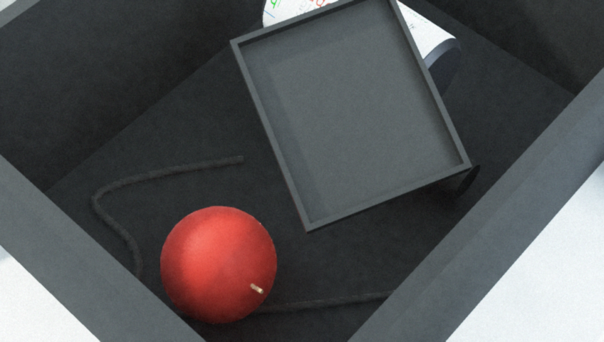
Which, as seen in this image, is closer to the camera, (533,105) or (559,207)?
(559,207)

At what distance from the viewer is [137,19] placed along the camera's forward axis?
2.061ft

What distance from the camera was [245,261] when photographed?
0.559m

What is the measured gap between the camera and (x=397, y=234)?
25.51 inches

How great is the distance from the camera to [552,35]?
27.15 inches

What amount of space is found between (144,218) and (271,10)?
18.0 centimetres

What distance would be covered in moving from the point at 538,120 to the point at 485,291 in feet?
0.535

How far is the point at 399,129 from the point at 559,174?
0.108 metres

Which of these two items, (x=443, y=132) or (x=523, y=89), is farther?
(x=523, y=89)

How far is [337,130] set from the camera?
1.739 feet

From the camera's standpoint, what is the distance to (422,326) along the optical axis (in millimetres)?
499

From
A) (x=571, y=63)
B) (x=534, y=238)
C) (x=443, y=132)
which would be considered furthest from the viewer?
(x=571, y=63)

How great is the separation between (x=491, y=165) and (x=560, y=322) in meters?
0.129

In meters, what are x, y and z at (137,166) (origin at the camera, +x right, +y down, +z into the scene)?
(-0.123, -0.003, 0.679)

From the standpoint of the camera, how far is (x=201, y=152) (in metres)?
0.685

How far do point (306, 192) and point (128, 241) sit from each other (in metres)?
0.175

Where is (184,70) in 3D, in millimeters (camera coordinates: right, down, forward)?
(-93, -80, 714)

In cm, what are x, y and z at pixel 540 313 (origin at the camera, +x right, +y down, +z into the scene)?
(16.3, 9.7, 61.9)

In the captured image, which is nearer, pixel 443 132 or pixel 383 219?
pixel 443 132

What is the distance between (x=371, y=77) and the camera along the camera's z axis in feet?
1.765

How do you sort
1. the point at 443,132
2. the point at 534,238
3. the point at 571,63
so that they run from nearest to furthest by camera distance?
the point at 443,132, the point at 534,238, the point at 571,63

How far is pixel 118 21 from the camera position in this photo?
61.3cm

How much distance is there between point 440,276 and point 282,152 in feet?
0.416
